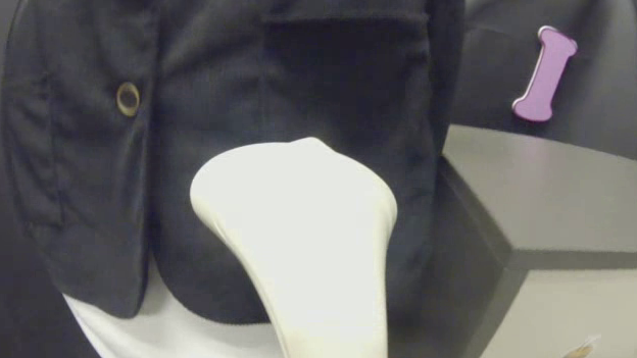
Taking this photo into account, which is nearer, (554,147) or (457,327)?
(457,327)

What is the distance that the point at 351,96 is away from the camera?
0.20 metres

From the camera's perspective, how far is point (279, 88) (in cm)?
19.4

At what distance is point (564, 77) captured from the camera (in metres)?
0.64

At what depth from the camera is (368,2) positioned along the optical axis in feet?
0.58

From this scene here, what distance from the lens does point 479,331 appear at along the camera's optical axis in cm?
17.1

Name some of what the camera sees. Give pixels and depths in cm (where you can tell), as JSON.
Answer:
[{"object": "jacket", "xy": [258, 73], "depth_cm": 19.2}, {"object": "garment steamer", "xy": [309, 276]}]

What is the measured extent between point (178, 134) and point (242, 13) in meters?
0.10

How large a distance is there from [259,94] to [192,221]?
0.336ft

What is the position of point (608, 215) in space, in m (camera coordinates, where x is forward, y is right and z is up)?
(0.175, 0.218, -0.017)

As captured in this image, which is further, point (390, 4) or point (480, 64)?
point (480, 64)

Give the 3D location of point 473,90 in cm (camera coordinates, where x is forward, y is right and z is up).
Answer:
(66.2, 33.6, 24.7)

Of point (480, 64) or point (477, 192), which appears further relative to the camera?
point (480, 64)

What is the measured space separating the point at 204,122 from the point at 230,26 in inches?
2.88

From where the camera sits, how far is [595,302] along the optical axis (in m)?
0.15

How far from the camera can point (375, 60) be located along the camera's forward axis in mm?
190

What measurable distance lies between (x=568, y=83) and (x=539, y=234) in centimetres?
79.4

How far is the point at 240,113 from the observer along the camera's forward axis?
196 mm
